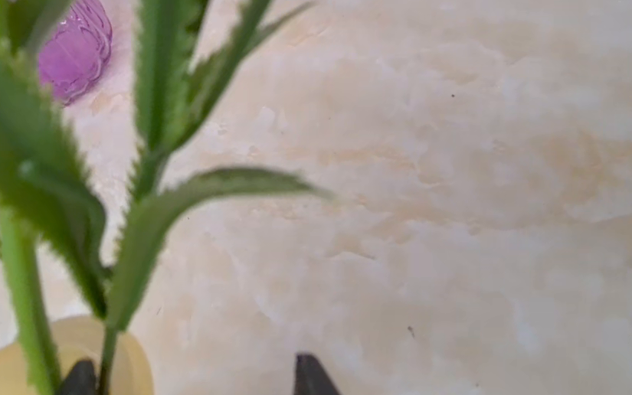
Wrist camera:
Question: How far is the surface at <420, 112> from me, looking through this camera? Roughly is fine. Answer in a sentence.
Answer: The surface at <420, 112> sits about 35 centimetres away.

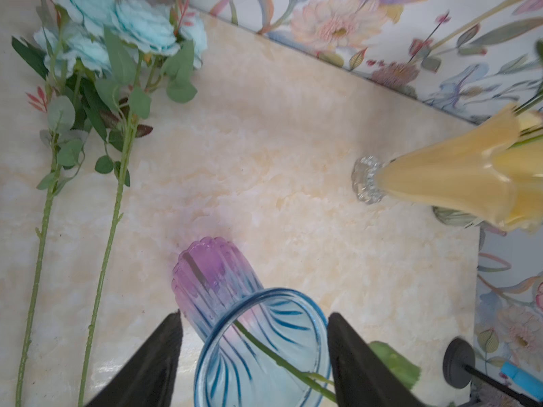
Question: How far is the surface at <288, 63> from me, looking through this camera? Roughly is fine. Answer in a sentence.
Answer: The surface at <288, 63> sits about 39 centimetres away.

